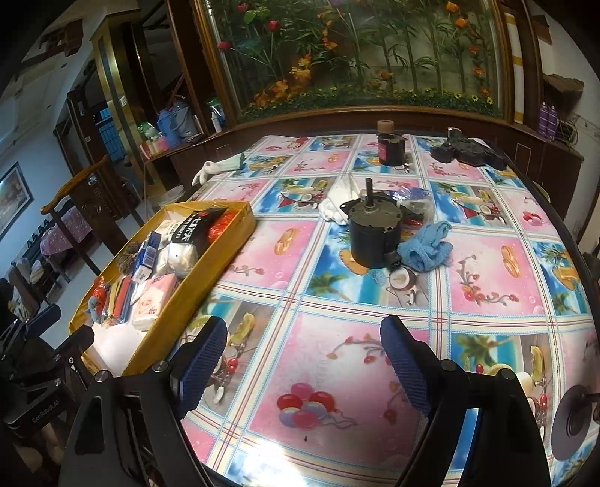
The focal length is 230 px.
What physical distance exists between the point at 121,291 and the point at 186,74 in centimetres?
173.8

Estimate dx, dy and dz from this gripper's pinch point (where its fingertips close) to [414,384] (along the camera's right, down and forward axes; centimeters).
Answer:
(3.9, 1.0, -6.2)

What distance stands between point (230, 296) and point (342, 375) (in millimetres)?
158

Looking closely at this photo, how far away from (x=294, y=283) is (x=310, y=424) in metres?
0.151

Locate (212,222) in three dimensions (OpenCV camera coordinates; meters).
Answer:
(-0.136, -0.051, 0.320)

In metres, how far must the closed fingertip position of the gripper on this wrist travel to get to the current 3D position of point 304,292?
0.116

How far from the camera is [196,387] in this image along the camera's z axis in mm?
69

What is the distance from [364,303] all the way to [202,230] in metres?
0.235

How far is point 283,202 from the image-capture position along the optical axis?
15.56 inches

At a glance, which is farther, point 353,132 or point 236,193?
point 353,132

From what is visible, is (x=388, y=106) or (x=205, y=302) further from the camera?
(x=388, y=106)

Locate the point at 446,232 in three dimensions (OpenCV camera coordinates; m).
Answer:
(0.146, -0.025, 0.205)

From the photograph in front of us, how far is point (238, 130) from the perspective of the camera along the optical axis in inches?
54.87

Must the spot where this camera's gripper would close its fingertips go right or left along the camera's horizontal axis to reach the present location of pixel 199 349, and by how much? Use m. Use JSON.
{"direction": "left", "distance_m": 0.043}

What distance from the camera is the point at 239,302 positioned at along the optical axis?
25.3 cm

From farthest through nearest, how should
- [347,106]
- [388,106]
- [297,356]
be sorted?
[347,106]
[388,106]
[297,356]

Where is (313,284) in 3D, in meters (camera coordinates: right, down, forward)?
(0.010, 0.031, 0.251)

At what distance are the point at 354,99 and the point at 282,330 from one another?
4.588 feet

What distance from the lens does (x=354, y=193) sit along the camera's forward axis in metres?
0.285

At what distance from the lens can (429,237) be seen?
20.4cm

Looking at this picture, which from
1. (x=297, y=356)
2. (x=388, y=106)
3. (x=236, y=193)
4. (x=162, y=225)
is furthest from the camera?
(x=388, y=106)

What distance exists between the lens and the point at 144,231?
37.8 centimetres

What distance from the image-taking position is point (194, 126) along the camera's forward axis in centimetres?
145.7

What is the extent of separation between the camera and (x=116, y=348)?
0.222 metres

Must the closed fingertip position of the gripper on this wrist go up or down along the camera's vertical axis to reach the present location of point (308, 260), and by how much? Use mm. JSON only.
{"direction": "up", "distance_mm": 32}

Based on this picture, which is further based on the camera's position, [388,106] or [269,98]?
[269,98]
